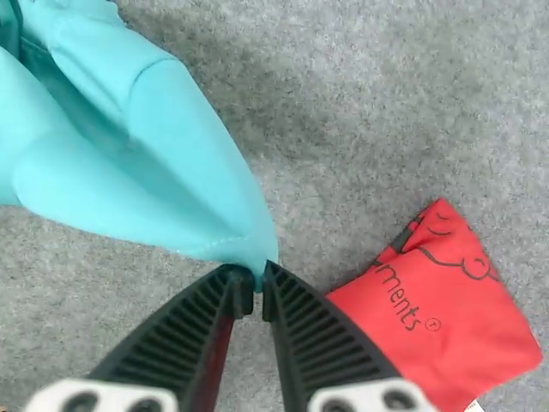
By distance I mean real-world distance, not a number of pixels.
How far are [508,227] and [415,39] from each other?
17.3 cm

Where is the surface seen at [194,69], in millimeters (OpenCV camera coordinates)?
(-58, -89, 254)

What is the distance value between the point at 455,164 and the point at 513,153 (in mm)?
53

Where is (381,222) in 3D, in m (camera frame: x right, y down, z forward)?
(0.076, 0.013, 0.299)

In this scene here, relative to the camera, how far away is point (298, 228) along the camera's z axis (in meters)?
0.284

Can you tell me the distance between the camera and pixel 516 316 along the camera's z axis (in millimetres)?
306

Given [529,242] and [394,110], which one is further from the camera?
[529,242]

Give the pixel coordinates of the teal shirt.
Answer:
[146,164]

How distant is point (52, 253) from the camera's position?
251 millimetres

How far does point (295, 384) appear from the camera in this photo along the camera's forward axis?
0.271 feet

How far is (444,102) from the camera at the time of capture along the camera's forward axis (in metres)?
0.296

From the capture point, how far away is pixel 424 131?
296mm

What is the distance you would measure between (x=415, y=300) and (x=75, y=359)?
0.245 meters

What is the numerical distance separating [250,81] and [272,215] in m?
0.094

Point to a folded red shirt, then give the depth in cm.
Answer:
(433, 300), 29.4 cm

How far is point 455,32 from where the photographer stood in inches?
11.41

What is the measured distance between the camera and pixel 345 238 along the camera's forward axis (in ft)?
0.964

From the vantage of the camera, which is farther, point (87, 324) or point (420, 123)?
point (420, 123)

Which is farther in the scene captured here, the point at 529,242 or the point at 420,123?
the point at 529,242
